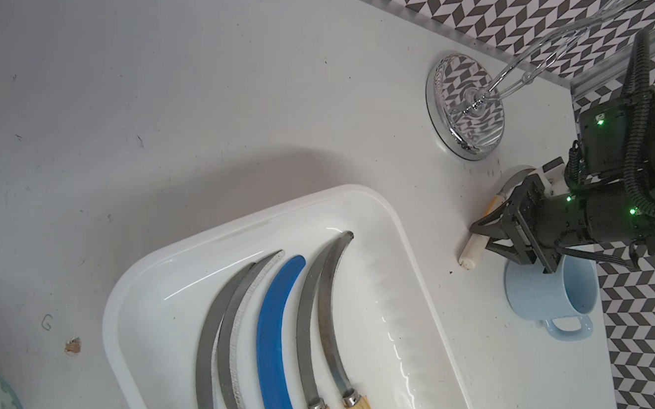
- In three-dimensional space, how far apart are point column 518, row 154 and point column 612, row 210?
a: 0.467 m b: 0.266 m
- b
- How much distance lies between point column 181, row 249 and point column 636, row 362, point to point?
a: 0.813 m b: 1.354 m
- a
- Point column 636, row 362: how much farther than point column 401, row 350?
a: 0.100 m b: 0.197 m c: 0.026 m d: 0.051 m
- b
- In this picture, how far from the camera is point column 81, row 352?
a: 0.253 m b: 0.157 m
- a
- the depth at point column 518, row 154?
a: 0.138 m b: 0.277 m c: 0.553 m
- c
